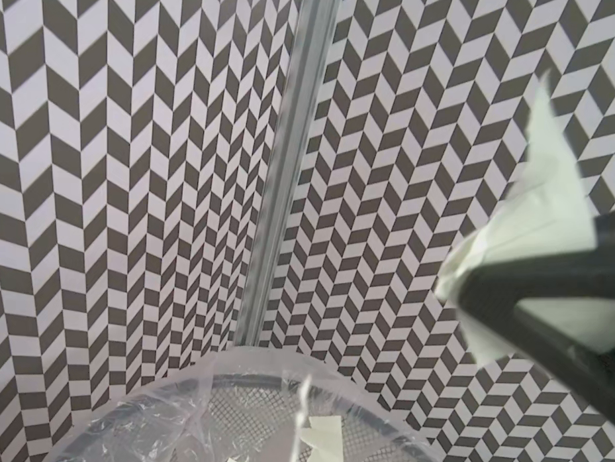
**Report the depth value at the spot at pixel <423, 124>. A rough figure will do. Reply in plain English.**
The depth of the spot at pixel <423, 124> is 54 centimetres.

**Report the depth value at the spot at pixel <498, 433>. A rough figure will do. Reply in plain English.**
The depth of the spot at pixel <498, 433> is 60 centimetres.

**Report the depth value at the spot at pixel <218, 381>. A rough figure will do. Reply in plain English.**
The depth of the spot at pixel <218, 381> is 25 centimetres.

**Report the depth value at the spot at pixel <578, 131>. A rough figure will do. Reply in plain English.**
The depth of the spot at pixel <578, 131> is 49 centimetres.

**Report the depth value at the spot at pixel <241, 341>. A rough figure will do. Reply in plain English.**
The depth of the spot at pixel <241, 341> is 68 centimetres.

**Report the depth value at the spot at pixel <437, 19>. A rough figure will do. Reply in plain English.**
The depth of the spot at pixel <437, 19> is 51 centimetres.

